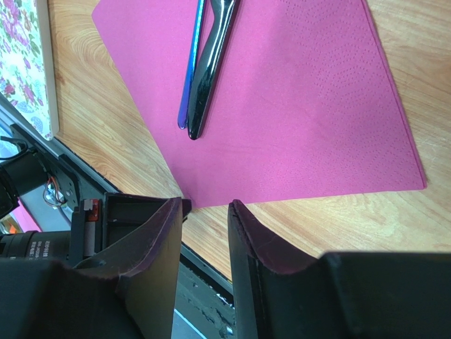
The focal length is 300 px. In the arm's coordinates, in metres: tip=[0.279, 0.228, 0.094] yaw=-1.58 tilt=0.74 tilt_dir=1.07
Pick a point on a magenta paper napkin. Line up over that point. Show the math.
Magenta paper napkin: pixel (289, 106)
Spot straight below the gripper: (280, 143)
Error right in the picture ≈ 0.003 m
Error up in the picture ≈ 0.027 m
Picture right, in the arm's axes = (cos(yaw), sin(yaw)) = (cos(-1.58), sin(-1.58)) = (-0.009, -1.000)
Picture up, in the arm's axes = (-sin(yaw), cos(yaw)) = (1.000, -0.009)
Move = error right × picture right + error up × picture up = 0.003 × (-0.009, -1.000) + 0.027 × (1.000, -0.009) = (0.027, -0.003) m
Goal = tip + move = (0.279, 0.228) + (0.027, -0.003) = (0.306, 0.225) m
Length of the move = √(0.027² + (-0.003)²) = 0.027 m
Lined up before moving (within 0.02 m)? 0.027 ≥ 0.02, so no
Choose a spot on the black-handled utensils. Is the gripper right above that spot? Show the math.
Black-handled utensils: pixel (208, 63)
Spot straight below the gripper: (280, 143)
Error right in the picture ≈ -0.055 m
Error up in the picture ≈ 0.044 m
Picture right, in the arm's axes = (cos(yaw), sin(yaw)) = (cos(-1.58), sin(-1.58)) = (-0.009, -1.000)
Picture up, in the arm's axes = (-sin(yaw), cos(yaw)) = (1.000, -0.009)
Move = error right × picture right + error up × picture up = -0.055 × (-0.009, -1.000) + 0.044 × (1.000, -0.009) = (0.044, 0.055) m
Goal = tip + move = (0.279, 0.228) + (0.044, 0.055) = (0.323, 0.283) m
Length of the move = √(0.044² + 0.055²) = 0.070 m
Lined up (within 0.02 m)? 0.070 ≥ 0.02, so no
